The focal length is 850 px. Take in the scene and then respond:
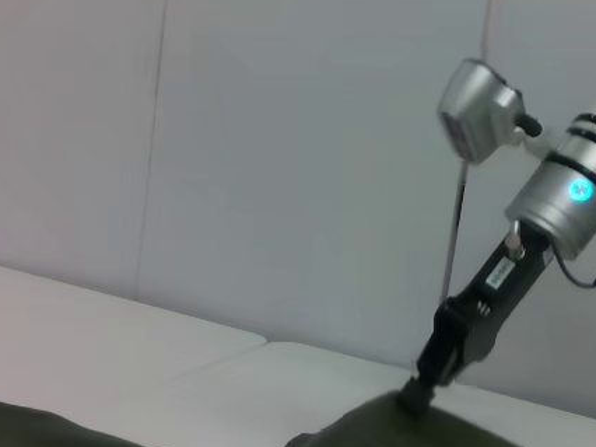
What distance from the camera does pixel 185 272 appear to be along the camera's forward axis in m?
0.986

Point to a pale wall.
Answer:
(246, 102)

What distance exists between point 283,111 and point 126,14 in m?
0.227

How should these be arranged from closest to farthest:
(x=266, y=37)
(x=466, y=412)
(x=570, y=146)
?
(x=570, y=146) → (x=466, y=412) → (x=266, y=37)

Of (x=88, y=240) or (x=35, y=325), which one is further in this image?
(x=88, y=240)

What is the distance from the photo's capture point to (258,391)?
2.442 ft

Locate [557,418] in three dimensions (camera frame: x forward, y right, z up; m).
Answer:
(0.774, 0.237, -0.178)

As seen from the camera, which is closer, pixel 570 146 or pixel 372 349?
pixel 570 146

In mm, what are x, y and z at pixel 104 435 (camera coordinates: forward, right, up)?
(578, -129, -142)

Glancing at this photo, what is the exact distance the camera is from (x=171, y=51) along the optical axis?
970 mm

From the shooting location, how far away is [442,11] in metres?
0.836

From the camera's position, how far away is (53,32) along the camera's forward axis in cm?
103.1

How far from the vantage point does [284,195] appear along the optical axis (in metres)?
0.925

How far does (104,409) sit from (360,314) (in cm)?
32.2

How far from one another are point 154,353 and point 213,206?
0.680 ft

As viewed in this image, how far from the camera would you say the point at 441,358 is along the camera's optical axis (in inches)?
23.39

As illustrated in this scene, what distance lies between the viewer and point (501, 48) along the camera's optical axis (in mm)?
814

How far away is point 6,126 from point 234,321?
381 mm
